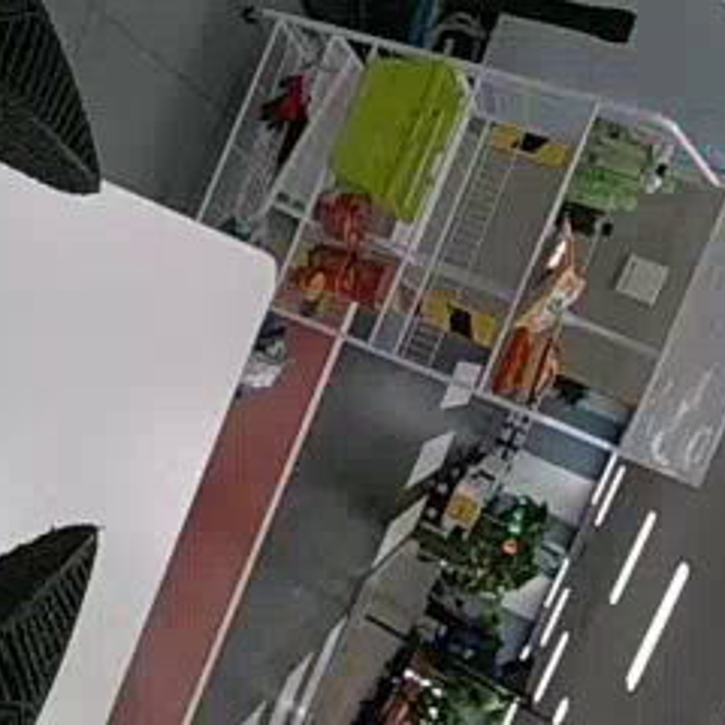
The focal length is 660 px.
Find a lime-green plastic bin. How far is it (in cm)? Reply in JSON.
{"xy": [406, 107], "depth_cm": 153.2}
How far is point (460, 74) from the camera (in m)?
1.619
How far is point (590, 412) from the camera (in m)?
13.694
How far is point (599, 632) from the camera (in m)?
8.205
